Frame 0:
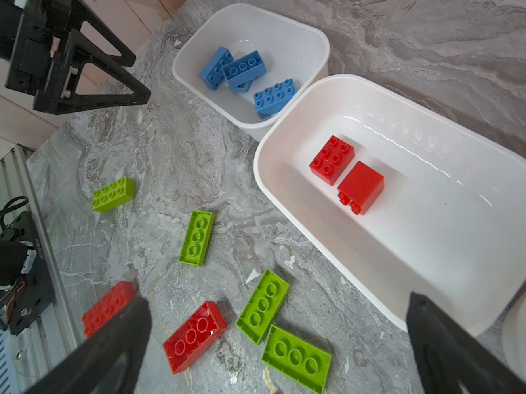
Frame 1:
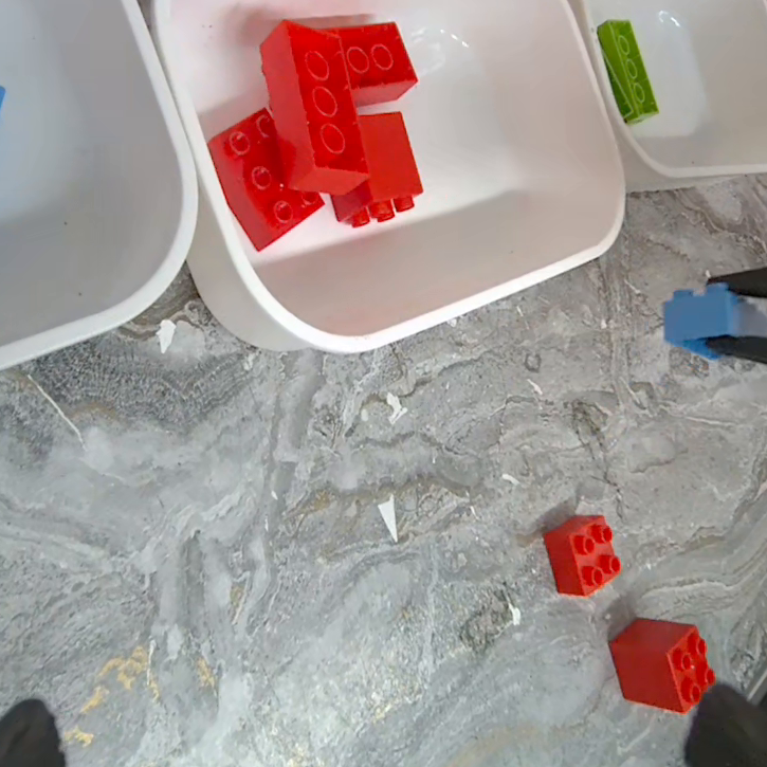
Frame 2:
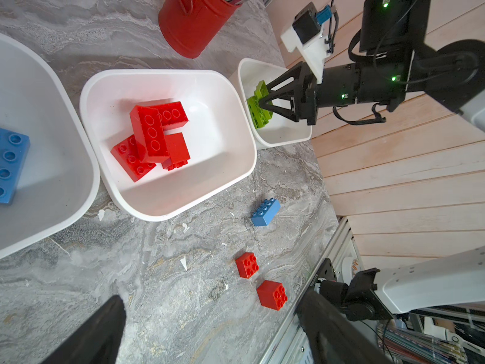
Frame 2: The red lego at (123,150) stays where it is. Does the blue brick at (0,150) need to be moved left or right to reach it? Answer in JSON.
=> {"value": "right"}
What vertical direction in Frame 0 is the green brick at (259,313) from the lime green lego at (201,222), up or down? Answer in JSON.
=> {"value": "down"}
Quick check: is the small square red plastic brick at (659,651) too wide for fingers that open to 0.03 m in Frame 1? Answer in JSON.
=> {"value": true}
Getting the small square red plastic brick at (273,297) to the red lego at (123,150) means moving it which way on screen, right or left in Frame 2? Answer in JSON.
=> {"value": "left"}
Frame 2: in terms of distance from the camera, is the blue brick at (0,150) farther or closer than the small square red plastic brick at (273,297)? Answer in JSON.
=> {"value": "closer"}
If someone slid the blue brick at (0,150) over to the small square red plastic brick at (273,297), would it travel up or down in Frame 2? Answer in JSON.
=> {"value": "down"}
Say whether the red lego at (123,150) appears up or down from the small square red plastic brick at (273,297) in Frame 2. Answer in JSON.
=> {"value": "up"}
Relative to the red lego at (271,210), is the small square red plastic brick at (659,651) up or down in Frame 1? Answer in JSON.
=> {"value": "down"}
